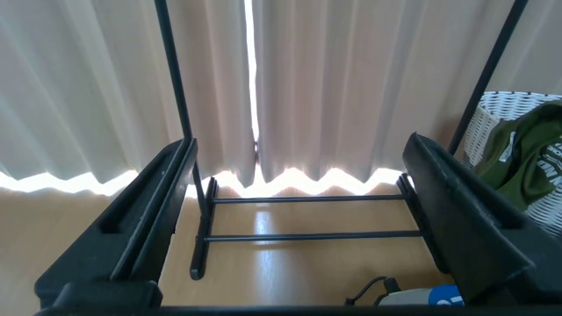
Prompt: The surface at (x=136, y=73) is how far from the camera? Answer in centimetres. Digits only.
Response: 84.1

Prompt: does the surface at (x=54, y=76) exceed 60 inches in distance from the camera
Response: No.

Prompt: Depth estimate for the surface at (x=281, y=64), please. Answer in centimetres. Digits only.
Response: 84.3

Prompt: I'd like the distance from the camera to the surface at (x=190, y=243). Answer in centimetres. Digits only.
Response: 92.6

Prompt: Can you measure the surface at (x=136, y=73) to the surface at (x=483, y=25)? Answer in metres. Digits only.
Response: 0.989

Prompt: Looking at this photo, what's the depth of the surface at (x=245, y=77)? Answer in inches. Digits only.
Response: 32.8

